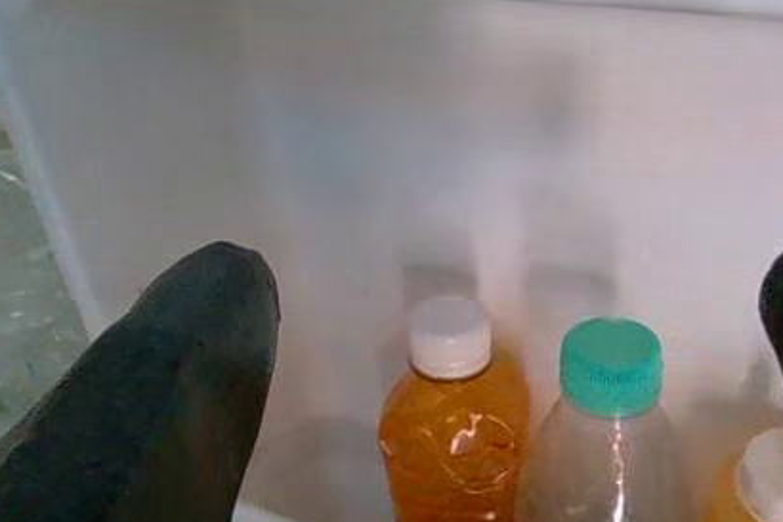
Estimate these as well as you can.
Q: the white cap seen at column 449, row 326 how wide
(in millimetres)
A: 25 millimetres
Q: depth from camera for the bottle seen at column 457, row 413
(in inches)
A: 9.8 inches
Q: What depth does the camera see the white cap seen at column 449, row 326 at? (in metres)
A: 0.236 metres
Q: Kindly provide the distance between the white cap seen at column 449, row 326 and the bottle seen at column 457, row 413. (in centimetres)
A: 3.3 centimetres
